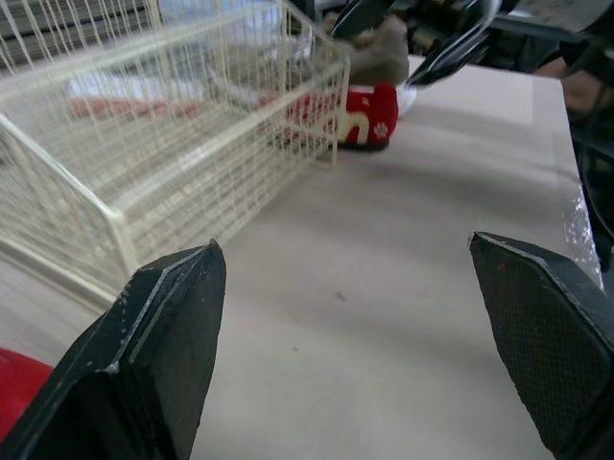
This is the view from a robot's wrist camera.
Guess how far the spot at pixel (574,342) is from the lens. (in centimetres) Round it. 6 centimeters
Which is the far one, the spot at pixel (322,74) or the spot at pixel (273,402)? The spot at pixel (322,74)
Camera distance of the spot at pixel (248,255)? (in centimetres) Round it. 27 centimeters
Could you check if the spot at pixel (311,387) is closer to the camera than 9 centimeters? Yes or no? No
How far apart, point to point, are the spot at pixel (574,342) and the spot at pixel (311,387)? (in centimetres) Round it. 16 centimeters
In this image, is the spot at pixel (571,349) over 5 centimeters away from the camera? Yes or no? Yes
